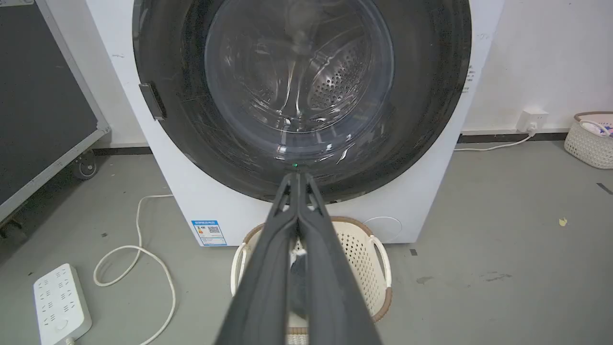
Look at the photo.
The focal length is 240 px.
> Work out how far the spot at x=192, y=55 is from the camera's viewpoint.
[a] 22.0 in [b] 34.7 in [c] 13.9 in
[c]
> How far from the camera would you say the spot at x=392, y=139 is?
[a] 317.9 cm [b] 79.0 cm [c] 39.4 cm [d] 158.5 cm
[c]
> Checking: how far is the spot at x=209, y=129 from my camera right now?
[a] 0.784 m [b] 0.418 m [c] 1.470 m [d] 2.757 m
[b]
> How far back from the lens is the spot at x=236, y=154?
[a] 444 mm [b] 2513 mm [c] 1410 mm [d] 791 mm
[a]
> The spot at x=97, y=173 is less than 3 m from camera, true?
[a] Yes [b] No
[a]
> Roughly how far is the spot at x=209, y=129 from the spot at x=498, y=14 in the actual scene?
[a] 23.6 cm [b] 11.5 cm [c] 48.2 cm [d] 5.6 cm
[c]
